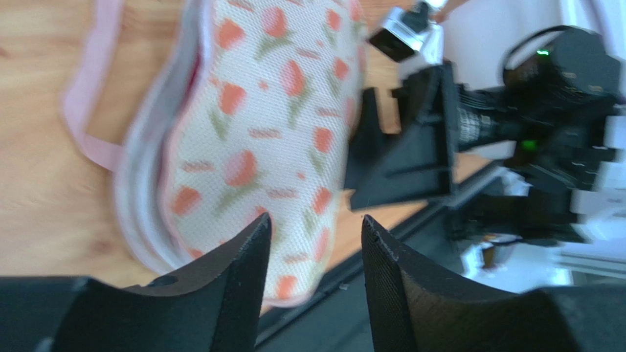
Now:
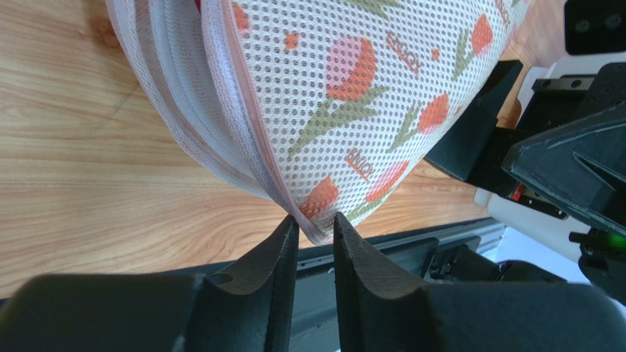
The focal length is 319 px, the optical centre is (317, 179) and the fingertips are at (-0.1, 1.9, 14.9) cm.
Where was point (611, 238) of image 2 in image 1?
[523, 144]
